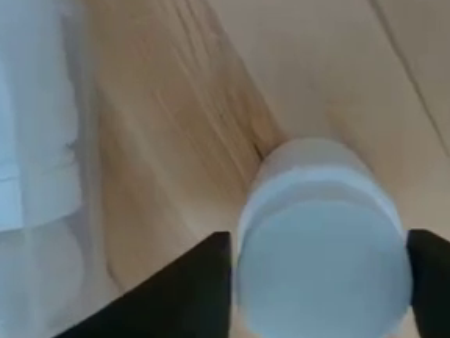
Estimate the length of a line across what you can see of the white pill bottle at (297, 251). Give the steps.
True size ≈ 3.3 cm
Edge pixels: (238, 251), (407, 251)
Apparent size = 407 - 238 = 169 px
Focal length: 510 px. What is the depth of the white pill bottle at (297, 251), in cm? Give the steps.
Distance = focal length × true size / apparent size = 510 × 3.3 / 169 = 10.0 cm
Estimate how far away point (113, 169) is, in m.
0.170
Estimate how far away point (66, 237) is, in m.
0.143
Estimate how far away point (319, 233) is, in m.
0.099
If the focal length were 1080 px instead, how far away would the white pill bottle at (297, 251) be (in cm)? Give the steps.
Distance = focal length × true size / apparent size = 1080 × 3.3 / 169 = 21.1 cm
